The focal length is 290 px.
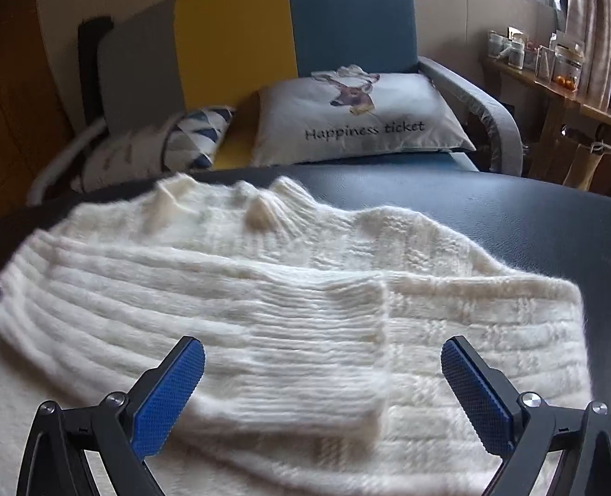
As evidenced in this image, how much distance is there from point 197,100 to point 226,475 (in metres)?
0.942

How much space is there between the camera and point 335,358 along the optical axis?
120 mm

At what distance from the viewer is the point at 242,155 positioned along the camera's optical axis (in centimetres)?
68.4

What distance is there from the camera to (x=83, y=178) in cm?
62.0

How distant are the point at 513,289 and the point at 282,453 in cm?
14.2

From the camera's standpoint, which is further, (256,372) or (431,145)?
(431,145)

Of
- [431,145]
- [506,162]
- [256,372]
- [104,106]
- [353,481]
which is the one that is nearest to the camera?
[353,481]

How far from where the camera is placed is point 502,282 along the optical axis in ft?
0.419

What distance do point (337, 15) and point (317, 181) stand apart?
0.714 m

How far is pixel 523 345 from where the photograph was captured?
0.106 metres

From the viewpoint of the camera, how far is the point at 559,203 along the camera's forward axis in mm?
204

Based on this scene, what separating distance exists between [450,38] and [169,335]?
1.267 meters

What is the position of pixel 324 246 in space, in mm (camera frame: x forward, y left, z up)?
(185, -13, 1)

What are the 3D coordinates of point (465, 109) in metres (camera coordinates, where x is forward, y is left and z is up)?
(0.593, -0.412, 0.367)

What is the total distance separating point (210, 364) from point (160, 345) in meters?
0.033

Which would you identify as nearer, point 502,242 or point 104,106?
point 502,242

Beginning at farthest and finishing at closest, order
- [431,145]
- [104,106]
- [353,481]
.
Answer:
[104,106]
[431,145]
[353,481]

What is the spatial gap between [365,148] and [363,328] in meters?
0.551

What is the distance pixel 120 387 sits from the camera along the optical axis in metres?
0.114

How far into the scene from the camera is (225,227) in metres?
0.205

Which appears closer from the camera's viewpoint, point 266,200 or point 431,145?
point 266,200

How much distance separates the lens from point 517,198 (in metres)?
0.214

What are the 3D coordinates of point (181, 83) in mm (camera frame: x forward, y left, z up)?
(736, 404, 525)
